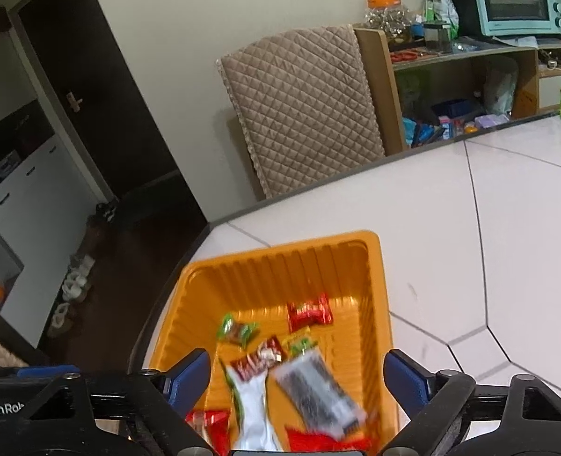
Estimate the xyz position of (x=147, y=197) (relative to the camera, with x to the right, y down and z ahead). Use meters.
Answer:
(-1.116, -0.272, 2.784)

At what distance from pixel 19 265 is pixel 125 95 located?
60.59 inches

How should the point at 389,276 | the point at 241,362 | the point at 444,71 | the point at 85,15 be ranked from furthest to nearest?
the point at 85,15, the point at 444,71, the point at 389,276, the point at 241,362

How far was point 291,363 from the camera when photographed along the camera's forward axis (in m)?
0.30

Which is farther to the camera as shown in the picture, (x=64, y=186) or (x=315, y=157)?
(x=64, y=186)

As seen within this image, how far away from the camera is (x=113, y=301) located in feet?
5.96

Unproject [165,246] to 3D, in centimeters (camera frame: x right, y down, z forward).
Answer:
(-70.7, 9.9, 206.8)

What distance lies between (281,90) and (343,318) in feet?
2.83

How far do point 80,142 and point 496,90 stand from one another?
3001 millimetres

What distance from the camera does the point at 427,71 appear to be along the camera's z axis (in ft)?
4.10

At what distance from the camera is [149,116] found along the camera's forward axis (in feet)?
8.54

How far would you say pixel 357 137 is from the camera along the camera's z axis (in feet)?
3.66

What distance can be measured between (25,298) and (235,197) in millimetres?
1429

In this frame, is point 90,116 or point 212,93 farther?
point 90,116

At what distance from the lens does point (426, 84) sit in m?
1.27

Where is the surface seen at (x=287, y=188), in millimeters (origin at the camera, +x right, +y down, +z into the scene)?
(23, -134, 1183)

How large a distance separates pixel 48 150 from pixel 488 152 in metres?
2.84

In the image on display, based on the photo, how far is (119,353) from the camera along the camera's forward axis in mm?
1476

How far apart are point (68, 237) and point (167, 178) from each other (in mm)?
993

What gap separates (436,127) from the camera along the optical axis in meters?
1.03

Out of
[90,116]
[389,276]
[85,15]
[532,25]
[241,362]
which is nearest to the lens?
[241,362]

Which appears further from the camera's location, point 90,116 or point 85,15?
point 90,116

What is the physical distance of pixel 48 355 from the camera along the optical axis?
1.64 metres
